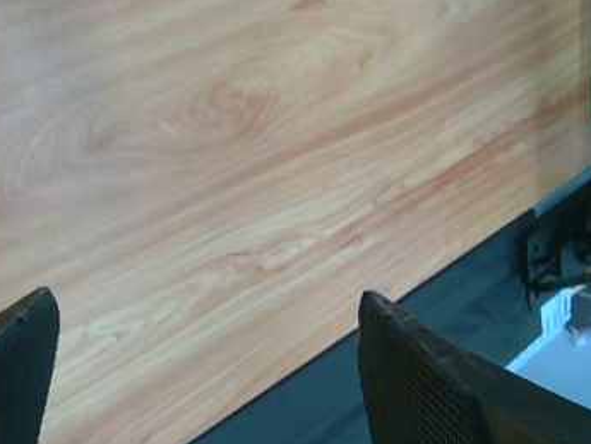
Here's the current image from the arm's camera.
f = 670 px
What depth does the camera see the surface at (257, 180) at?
Around 35.0 cm.
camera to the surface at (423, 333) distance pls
12.2 cm, roughly.
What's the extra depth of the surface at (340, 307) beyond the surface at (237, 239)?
Looks like 6.6 cm.
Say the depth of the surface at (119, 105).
Around 28.7 cm.
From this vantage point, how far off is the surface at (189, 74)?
30.8 cm from the camera.
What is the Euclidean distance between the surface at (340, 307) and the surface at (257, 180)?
Estimated: 10.9 cm.
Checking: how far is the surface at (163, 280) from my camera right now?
Approximately 32.3 cm.
